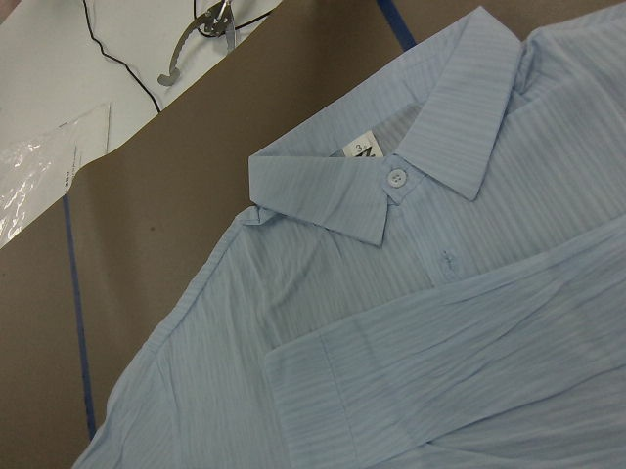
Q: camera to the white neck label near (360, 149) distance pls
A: approximately 13.0 inches
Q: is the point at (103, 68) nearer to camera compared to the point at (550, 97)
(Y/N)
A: N
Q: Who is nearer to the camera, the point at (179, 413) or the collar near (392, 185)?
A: the collar near (392, 185)
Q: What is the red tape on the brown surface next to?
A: The tape is blue, not red; it's beside the garment.
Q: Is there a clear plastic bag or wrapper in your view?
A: Yes, a clear plastic wrapper is lying at the left side of the view.
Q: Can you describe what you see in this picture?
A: A light blue collared shirt with a sleeve folded across its front lies on a brown surface marked with blue tape, with a white area, a black cable and plastic packaging at the upper left.
